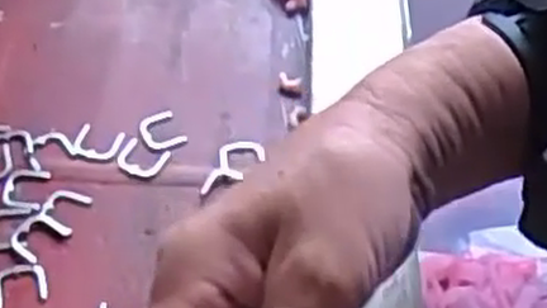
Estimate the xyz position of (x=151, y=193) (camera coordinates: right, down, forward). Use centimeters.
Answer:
(-5.0, 1.6, 38.8)

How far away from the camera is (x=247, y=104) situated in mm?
423

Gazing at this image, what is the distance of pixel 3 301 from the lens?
35.4 cm

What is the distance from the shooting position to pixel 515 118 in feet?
0.99

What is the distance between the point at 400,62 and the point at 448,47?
0.02 meters

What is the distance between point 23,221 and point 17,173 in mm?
25

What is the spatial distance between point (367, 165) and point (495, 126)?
0.181 feet

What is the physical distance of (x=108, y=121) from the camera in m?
0.41

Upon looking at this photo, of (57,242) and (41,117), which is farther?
(41,117)

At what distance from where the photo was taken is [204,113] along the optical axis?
1.366 feet

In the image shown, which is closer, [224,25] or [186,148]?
[186,148]

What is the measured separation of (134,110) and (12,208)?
0.221 ft

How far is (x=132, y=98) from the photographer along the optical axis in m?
0.42

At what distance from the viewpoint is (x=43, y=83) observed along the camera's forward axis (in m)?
0.42

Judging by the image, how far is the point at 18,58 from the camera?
43.8cm

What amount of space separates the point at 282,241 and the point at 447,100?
0.07 m

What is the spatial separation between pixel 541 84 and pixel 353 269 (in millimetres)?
98

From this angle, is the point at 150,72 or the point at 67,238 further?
the point at 150,72

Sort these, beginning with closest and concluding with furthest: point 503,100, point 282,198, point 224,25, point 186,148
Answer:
1. point 282,198
2. point 503,100
3. point 186,148
4. point 224,25

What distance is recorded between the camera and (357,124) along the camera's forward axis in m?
0.28

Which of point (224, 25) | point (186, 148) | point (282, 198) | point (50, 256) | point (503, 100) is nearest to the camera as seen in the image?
point (282, 198)

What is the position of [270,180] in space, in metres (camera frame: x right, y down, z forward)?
(-0.001, 0.007, 0.263)

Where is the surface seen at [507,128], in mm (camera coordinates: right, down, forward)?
(74, -8, 301)
